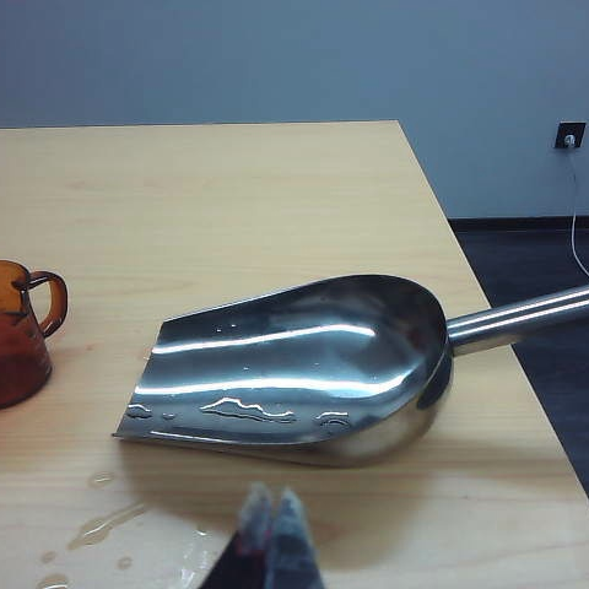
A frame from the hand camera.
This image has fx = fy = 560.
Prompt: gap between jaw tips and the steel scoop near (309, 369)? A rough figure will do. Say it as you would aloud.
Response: Twenty centimetres.

